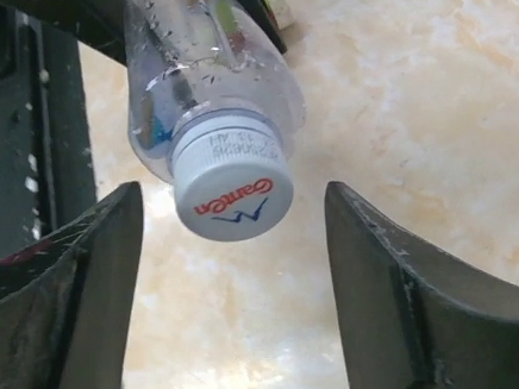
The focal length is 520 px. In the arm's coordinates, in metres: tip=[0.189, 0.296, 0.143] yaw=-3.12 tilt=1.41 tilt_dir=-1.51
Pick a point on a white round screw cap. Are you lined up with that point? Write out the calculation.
White round screw cap: pixel (233, 182)
Spot straight below the gripper: (235, 194)
Offset right in the image ≈ 0.005 m
Offset up in the image ≈ -0.005 m (as if seen from straight overhead; perspective puts the point's pixel above the landing spot)
Image right, in the arm's axes = (cos(yaw), sin(yaw)) = (cos(-3.12), sin(-3.12)) = (-1.000, -0.022)
Image up, in the arm's axes = (-sin(yaw), cos(yaw)) = (0.022, -1.000)
Move = offset right · image right + offset up · image up = 0.005 · (-1.000, -0.022) + (-0.005) · (0.022, -1.000) = (-0.005, 0.005) m
Target = tip + move = (0.189, 0.296) + (-0.005, 0.005) = (0.184, 0.301) m
Length of the move = √((-0.005)² + 0.005²) = 0.007 m
Lined up (within 0.02 m)? 0.007 < 0.02, so yes
